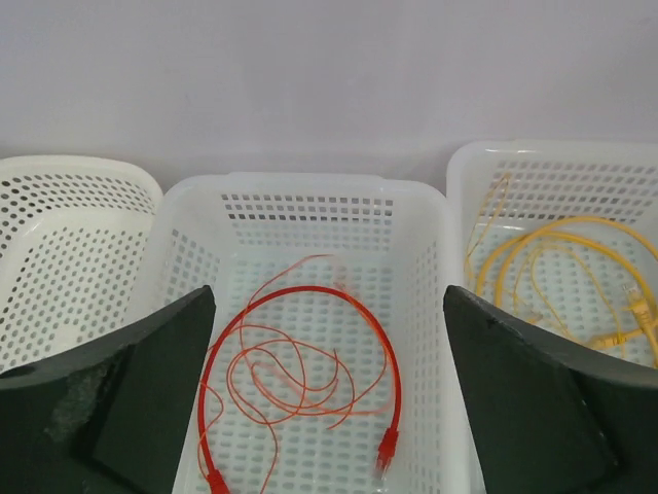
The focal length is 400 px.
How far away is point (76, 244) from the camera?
0.47 metres

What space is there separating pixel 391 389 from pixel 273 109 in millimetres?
276

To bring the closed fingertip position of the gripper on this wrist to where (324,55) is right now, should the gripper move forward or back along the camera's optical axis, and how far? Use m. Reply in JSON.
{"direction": "forward", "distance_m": 0.143}

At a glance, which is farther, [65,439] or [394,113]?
[394,113]

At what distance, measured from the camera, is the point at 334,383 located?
0.39m

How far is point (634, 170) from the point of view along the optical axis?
0.37m

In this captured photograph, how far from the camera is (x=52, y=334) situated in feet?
1.40

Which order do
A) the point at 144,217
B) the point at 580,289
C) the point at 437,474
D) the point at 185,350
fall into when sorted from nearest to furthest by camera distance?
the point at 185,350
the point at 437,474
the point at 580,289
the point at 144,217

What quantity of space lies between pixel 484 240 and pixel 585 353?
366 mm

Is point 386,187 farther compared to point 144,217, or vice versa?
point 144,217

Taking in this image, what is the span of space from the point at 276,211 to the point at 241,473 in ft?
0.80

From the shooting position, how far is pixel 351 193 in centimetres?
36.5

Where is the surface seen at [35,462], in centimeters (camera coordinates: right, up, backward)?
(-4.7, -3.4, -6.3)

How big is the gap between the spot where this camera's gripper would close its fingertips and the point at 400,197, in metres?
0.23

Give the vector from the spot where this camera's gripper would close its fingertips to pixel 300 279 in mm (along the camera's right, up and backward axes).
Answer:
(-32, -13, -279)

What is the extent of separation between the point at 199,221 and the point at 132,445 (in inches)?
12.83

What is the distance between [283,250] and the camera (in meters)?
0.44

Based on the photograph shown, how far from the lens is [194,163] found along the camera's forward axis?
0.43m

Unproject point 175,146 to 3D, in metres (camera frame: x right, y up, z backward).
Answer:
(-0.158, 0.104, -0.402)

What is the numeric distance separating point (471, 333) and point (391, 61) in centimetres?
23.9

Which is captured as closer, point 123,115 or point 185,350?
point 185,350

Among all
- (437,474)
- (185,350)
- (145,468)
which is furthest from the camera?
(437,474)

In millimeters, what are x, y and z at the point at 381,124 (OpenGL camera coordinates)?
(44, 113, -359)

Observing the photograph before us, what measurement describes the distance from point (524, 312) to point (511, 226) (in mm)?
95

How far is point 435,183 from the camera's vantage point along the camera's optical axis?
0.44 m

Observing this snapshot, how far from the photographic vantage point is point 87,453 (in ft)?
0.24

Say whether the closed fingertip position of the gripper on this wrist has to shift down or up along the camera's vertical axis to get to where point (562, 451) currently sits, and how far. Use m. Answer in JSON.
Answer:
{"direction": "down", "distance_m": 0.020}
